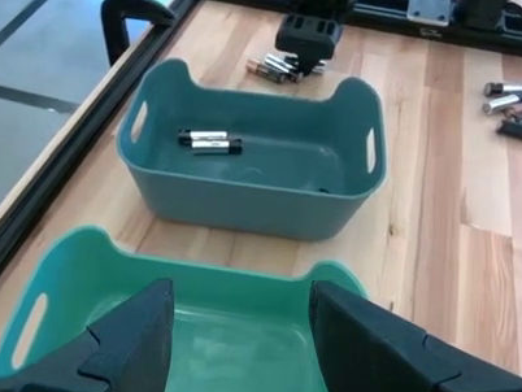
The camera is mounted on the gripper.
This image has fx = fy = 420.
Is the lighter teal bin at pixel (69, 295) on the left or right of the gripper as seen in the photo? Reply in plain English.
From what I can see, left.
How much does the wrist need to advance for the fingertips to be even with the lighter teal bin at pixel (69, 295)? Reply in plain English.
That'd be 0.162 metres.
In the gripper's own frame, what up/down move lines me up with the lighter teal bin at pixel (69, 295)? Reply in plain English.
The gripper should go 0.089 metres down.
